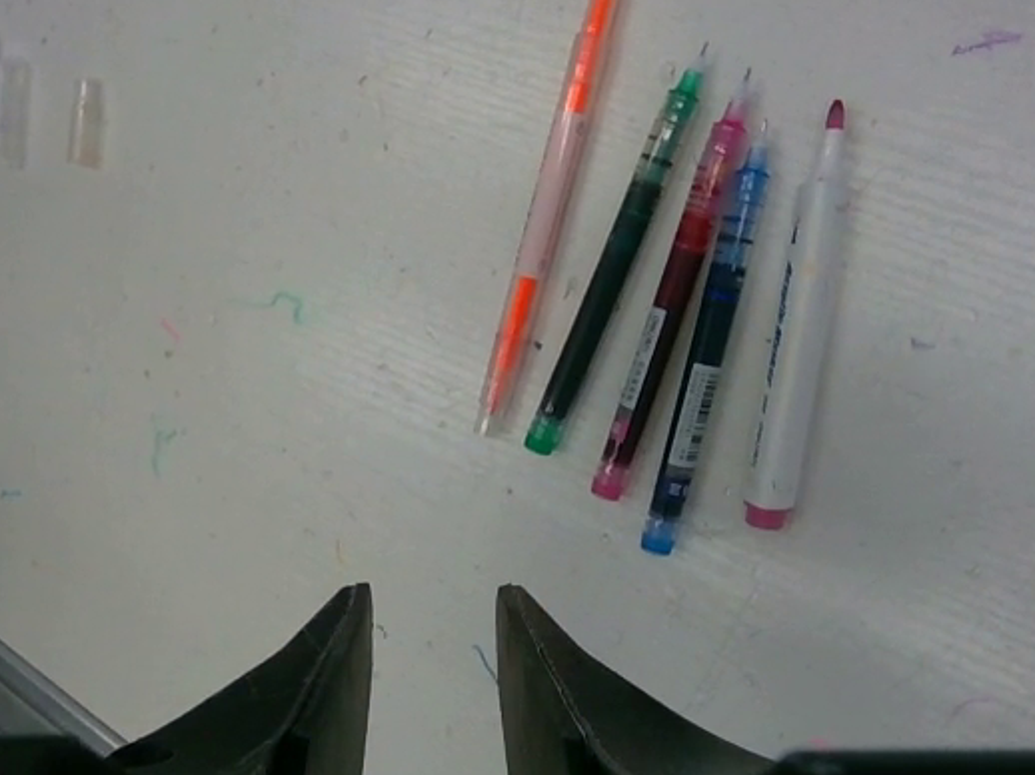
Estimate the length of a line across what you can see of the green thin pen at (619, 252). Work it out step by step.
Physical span ≈ 12.3 cm
Edge pixels: (538, 453), (704, 44)
Span in pixels = √((704 − 538)² + (453 − 44)²) = 441 px
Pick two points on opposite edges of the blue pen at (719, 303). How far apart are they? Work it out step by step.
Physical span ≈ 12.2 cm
Edge pixels: (657, 554), (765, 123)
Span in pixels = √((765 − 657)² + (554 − 123)²) = 444 px
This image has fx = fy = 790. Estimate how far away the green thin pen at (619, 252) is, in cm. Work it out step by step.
Distance from the camera = focal length × physical span / span in pixels = 790 × 12.3 / 441 = 22.0 cm
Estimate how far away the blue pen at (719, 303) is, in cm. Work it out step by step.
Distance from the camera = focal length × physical span / span in pixels = 790 × 12.2 / 444 = 21.7 cm
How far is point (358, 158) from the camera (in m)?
0.266
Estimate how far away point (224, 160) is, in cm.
29.2
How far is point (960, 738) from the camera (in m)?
0.209
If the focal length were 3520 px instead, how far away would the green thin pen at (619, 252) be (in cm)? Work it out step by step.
Distance from the camera = focal length × physical span / span in pixels = 3520 × 12.3 / 441 = 98.2 cm
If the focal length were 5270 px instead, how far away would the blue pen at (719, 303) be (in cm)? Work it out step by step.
Distance from the camera = focal length × physical span / span in pixels = 5270 × 12.2 / 444 = 144.8 cm
